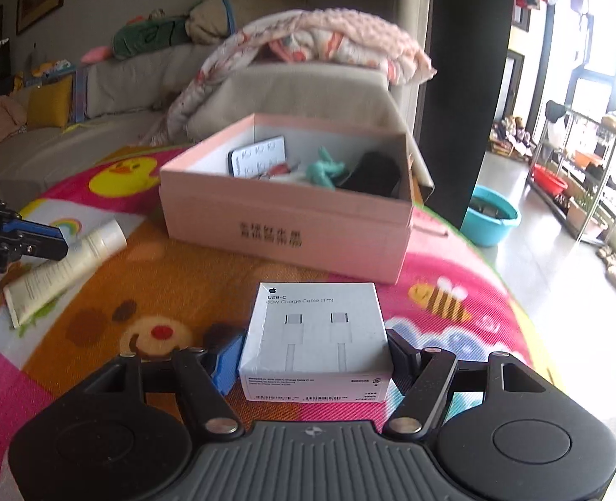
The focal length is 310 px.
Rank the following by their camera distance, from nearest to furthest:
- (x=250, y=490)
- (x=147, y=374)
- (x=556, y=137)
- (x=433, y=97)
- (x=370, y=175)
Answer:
1. (x=250, y=490)
2. (x=147, y=374)
3. (x=370, y=175)
4. (x=433, y=97)
5. (x=556, y=137)

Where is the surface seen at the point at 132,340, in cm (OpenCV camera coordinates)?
(-11.8, 5.9, 17.8)

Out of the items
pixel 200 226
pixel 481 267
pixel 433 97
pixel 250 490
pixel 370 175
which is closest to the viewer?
pixel 250 490

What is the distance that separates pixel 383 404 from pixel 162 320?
0.153 m

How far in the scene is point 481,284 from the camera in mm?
248

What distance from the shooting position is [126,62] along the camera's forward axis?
1008mm

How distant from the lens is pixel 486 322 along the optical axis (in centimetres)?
21.2

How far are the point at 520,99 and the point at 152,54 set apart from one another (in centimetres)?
357.7

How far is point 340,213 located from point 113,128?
1.012m

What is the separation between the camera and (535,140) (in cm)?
252.6

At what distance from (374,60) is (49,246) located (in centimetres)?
53.1

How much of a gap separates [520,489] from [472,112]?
1062 millimetres

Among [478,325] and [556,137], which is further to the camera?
[556,137]

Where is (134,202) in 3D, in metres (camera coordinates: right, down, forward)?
(-0.203, -0.058, 0.323)

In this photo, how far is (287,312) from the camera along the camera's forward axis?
13.2cm

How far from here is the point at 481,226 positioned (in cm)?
118.0

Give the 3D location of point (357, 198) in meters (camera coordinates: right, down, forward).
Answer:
(0.032, -0.035, 0.202)

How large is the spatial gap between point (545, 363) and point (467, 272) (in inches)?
4.64

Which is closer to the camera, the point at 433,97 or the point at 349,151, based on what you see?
the point at 349,151

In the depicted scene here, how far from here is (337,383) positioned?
0.111 metres

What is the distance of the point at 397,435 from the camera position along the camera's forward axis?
5.1 cm

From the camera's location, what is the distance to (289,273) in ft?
0.788

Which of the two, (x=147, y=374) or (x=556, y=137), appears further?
(x=556, y=137)
